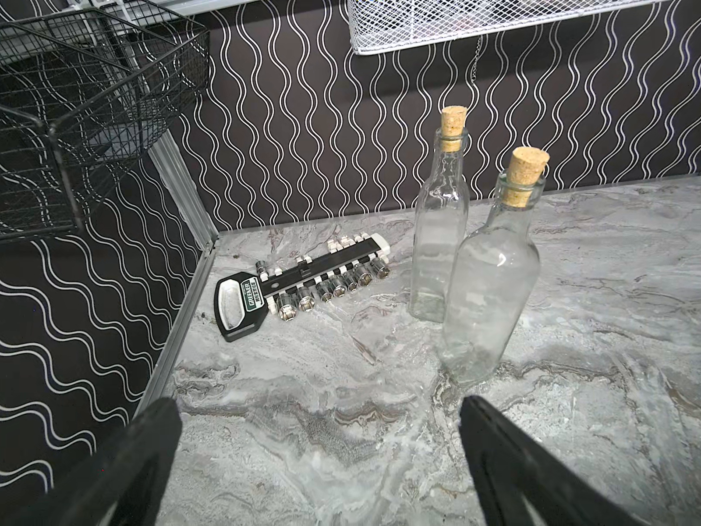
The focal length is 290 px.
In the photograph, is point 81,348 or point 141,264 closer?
point 81,348

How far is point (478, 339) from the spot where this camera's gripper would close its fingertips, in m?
0.276

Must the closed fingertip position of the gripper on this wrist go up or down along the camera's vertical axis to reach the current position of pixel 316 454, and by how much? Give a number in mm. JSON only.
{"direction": "down", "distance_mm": 160}

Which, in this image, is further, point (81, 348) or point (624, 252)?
point (624, 252)

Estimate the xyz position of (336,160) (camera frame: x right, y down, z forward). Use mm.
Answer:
(-31, -198, 596)

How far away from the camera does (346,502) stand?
317 mm

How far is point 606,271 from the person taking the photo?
1.615ft

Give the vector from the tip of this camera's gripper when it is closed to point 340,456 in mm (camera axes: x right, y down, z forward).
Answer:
(-4, 159, 247)

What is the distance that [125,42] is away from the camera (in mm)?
408

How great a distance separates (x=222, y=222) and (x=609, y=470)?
70.9 centimetres

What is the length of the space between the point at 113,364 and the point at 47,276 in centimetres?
15.0

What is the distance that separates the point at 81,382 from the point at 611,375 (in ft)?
2.133

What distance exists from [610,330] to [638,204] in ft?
1.004

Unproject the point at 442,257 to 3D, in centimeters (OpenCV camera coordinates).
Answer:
(10.9, -0.8, 36.9)

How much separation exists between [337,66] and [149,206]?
0.408m

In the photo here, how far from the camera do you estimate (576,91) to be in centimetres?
55.1

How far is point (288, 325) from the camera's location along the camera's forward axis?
46.7 centimetres

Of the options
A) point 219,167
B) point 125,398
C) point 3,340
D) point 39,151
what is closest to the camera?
point 3,340

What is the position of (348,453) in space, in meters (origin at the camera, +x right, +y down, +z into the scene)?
(-0.004, 0.202, 0.346)

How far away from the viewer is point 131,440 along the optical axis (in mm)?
73

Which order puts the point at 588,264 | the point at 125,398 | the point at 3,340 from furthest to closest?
the point at 588,264 → the point at 125,398 → the point at 3,340

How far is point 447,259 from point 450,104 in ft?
1.074

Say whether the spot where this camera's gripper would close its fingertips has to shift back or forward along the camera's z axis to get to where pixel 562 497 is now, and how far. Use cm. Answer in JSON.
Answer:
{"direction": "back", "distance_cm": 3.3}

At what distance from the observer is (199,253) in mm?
660

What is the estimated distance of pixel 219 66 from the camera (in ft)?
1.536

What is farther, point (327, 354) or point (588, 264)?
point (588, 264)

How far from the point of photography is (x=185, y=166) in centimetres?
56.8
